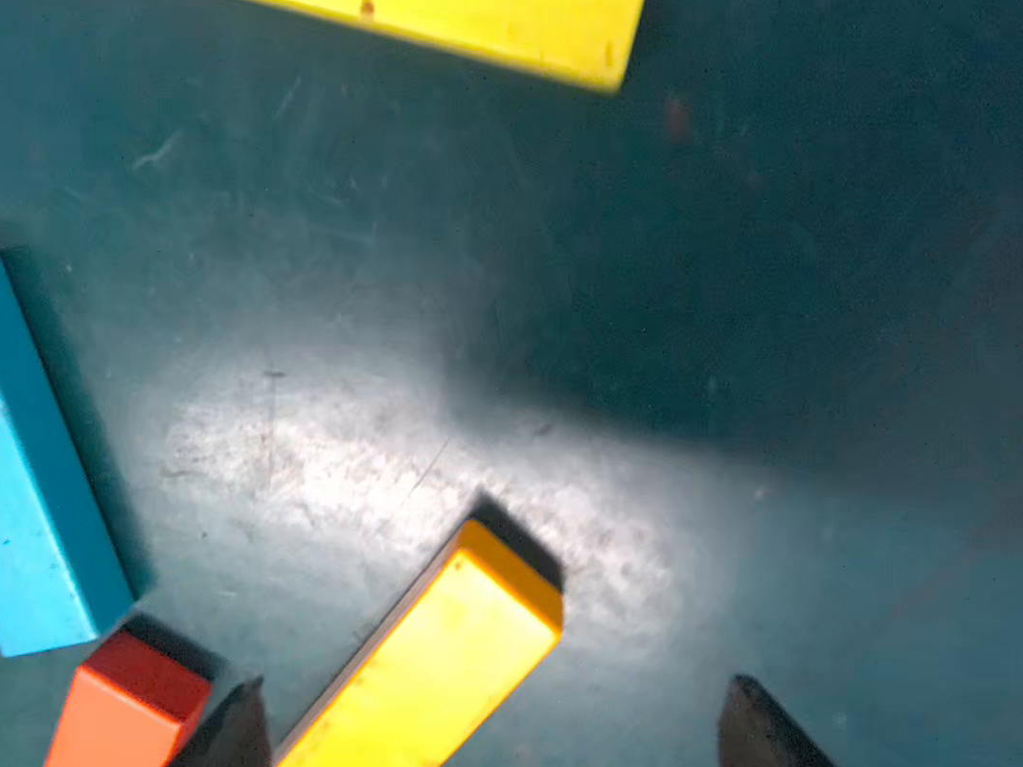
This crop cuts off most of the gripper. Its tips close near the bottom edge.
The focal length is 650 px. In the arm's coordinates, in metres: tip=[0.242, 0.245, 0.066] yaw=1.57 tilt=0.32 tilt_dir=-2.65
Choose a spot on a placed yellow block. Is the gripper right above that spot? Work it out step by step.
Placed yellow block: at (463, 639)
Spot straight below the gripper: (512, 592)
Offset right in the image ≈ -0.011 m
Offset up in the image ≈ -0.011 m
Image right, in the arm's axes = (cos(yaw), sin(yaw)) = (cos(1.57), sin(1.57)) = (0.001, 1.000)
Image up, in the arm's axes = (-sin(yaw), cos(yaw)) = (-1.000, 0.001)
Move = offset right × image right + offset up × image up = -0.011 × (0.001, 1.000) + (-0.011) × (-1.000, 0.001) = (0.011, -0.011) m
Goal = tip + move = (0.242, 0.245) + (0.011, -0.011) = (0.253, 0.234) m
Length of the move = √(0.011² + (-0.011)²) = 0.016 m
Lined up (within 0.02 m)? 0.016 < 0.02, so yes
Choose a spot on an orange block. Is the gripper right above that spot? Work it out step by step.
Orange block: at (137, 698)
Spot straight below the gripper: (512, 592)
Offset right in the image ≈ -0.093 m
Offset up in the image ≈ -0.036 m
Image right, in the arm's axes = (cos(yaw), sin(yaw)) = (cos(1.57), sin(1.57)) = (0.001, 1.000)
Image up, in the arm's axes = (-sin(yaw), cos(yaw)) = (-1.000, 0.001)
Move = offset right × image right + offset up × image up = -0.093 × (0.001, 1.000) + (-0.036) × (-1.000, 0.001) = (0.036, -0.093) m
Goal = tip + move = (0.242, 0.245) + (0.036, -0.093) = (0.278, 0.152) m
Length of the move = √(0.036² + (-0.093)²) = 0.100 m
Lined up (within 0.02 m)? 0.100 ≥ 0.02, so no
